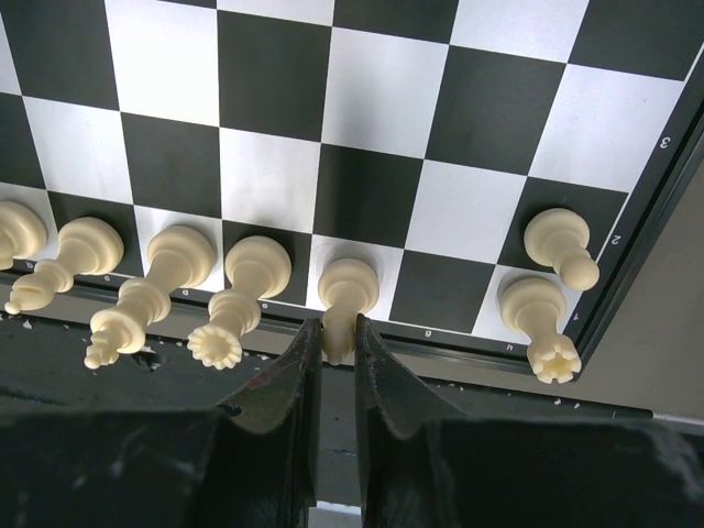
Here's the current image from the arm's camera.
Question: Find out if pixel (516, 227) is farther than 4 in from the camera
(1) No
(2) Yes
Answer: (2)

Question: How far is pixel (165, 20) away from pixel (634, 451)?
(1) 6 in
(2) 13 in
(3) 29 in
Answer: (1)

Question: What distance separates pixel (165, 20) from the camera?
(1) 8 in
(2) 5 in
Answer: (2)

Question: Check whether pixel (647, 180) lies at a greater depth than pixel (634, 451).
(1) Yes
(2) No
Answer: (1)

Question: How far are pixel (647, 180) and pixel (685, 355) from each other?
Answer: 4 in

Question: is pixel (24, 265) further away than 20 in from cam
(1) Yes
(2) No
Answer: (2)

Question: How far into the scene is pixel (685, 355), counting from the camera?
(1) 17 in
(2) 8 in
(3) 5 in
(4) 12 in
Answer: (2)

